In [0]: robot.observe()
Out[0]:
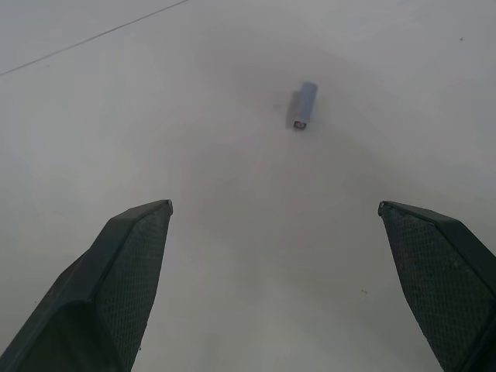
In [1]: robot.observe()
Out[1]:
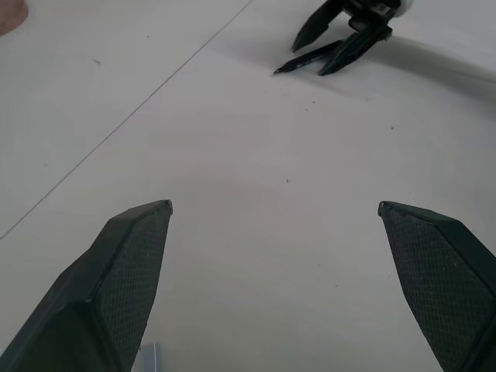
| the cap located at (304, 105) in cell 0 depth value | 199 mm |
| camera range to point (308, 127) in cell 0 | 197 mm |
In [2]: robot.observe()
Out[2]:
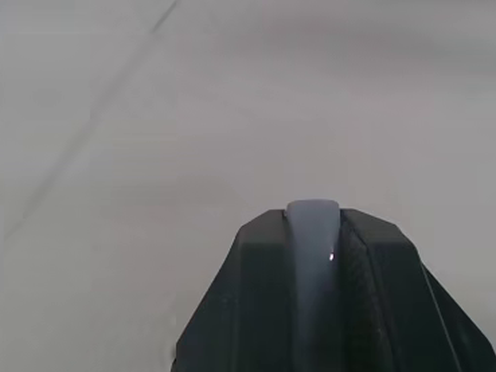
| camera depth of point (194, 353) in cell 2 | 64 mm |
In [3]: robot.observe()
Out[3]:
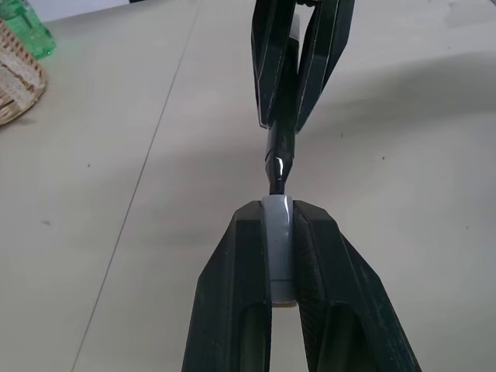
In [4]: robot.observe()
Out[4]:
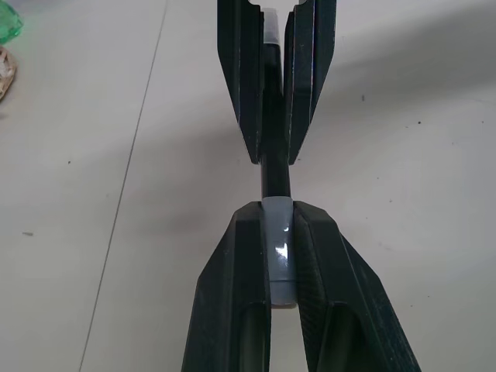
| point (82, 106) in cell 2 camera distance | 226 mm |
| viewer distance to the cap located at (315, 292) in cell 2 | 82 mm |
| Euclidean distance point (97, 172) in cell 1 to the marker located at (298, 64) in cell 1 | 230 mm |
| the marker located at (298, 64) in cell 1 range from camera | 330 mm |
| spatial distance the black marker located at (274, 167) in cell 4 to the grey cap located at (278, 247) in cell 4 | 28 mm |
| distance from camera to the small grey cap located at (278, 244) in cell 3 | 84 mm |
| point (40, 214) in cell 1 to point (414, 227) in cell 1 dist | 236 mm |
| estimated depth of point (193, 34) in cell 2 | 240 mm |
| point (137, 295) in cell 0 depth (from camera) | 72 mm |
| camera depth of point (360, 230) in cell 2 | 80 mm |
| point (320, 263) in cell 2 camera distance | 84 mm |
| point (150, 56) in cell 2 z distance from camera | 237 mm |
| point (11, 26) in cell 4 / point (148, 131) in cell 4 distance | 404 mm |
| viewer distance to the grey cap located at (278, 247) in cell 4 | 86 mm |
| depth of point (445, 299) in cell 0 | 68 mm |
